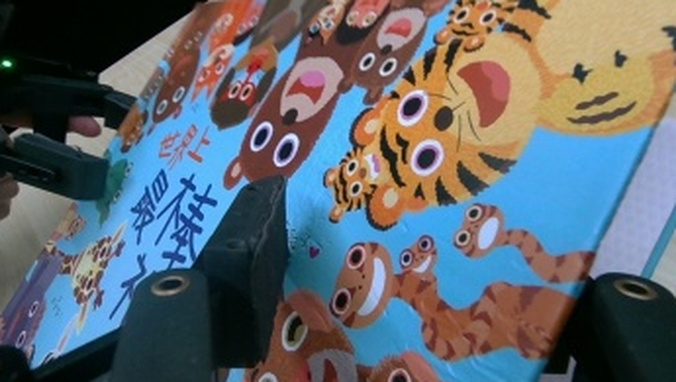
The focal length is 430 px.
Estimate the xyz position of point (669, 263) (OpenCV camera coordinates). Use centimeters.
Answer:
(14.6, 3.2, 18.7)

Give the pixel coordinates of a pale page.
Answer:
(661,192)

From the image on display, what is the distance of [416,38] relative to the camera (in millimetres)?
107

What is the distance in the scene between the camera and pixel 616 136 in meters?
0.067

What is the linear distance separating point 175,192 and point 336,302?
0.114 m

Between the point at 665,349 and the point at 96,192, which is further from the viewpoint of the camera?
the point at 96,192

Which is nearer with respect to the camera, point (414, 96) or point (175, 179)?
point (414, 96)

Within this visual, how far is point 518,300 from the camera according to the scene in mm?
68

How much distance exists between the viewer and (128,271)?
17.9 centimetres

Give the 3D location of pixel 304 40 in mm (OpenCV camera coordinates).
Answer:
(-13, -58, 162)

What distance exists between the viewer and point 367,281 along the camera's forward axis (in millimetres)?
86

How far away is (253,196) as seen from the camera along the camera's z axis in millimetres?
92

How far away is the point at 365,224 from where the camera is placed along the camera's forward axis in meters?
0.093

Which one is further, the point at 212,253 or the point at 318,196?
the point at 318,196

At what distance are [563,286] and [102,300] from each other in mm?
183

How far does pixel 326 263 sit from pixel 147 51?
19.18 inches

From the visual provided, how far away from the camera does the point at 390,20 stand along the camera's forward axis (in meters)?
0.123

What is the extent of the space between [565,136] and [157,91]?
8.43 inches
